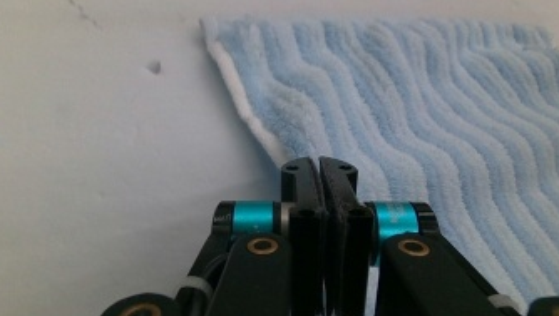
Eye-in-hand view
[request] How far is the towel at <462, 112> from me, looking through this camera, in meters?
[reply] 0.189
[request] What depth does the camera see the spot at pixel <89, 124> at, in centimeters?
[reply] 11.9
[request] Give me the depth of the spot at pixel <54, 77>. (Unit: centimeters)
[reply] 12.5
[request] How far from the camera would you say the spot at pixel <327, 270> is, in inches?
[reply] 3.2
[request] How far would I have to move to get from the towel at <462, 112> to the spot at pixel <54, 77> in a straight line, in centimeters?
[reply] 18.4
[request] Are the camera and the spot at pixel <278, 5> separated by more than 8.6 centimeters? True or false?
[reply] true
